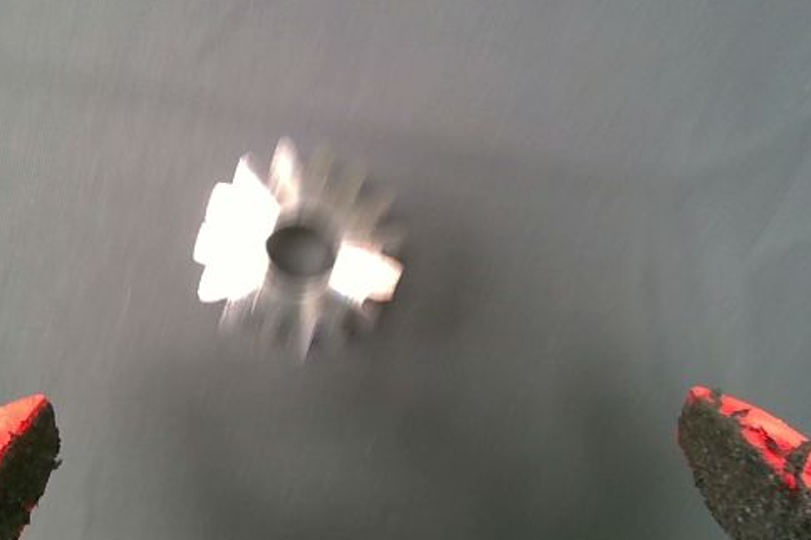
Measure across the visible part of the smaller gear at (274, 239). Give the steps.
Physical size: about 4.8 cm
Opposite edges: (206, 213), (395, 285)
Size in the image = sqrt((395 - 206)^2 + (285 - 213)^2) = 202 px
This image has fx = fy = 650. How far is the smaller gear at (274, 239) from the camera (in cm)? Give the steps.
Depth = focal length * physical size / size in the image = 650 * 4.8 / 202 = 15.4 cm
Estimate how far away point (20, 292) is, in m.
0.151
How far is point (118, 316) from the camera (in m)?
0.153
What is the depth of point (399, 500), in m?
0.160
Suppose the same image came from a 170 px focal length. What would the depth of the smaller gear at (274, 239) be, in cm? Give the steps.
Depth = focal length * physical size / size in the image = 170 * 4.8 / 202 = 4.0 cm
